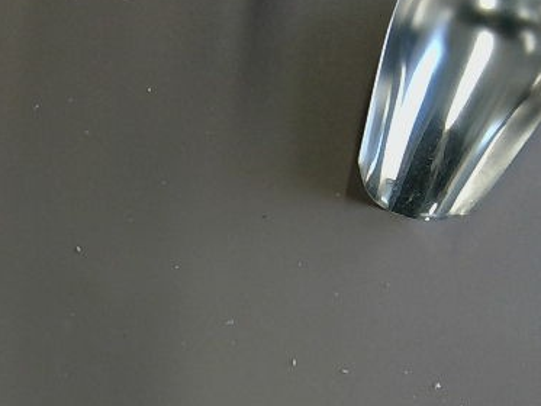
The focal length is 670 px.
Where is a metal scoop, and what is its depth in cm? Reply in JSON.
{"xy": [489, 28], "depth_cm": 35.1}
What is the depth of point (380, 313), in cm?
37.6
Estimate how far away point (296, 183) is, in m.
0.38
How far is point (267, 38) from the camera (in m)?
0.38
